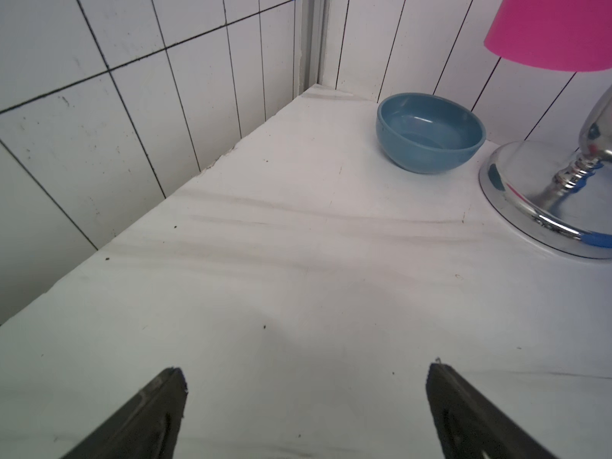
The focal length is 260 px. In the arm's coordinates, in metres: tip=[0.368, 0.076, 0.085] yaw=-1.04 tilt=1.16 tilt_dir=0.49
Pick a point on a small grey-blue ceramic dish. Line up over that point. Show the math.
Small grey-blue ceramic dish: pixel (431, 133)
Spot straight below the gripper: (285, 406)
Gap right in the image ≈ 0.189 m
Gap up in the image ≈ 0.293 m
Image right, in the arm's axes = (cos(yaw), sin(yaw)) = (cos(-1.04), sin(-1.04)) = (0.506, -0.862)
Image up, in the arm's axes = (-sin(yaw), cos(yaw)) = (0.862, 0.506)
Move = gap right × image right + gap up × image up = 0.189 × (0.506, -0.862) + 0.293 × (0.862, 0.506) = (0.348, -0.015) m
Target = tip + move = (0.368, 0.076) + (0.348, -0.015) = (0.716, 0.061) m
Distance to move = √(0.348² + (-0.015)²) = 0.348 m
Lined up to begin with (within 0.02 m)? 0.348 ≥ 0.02, so no
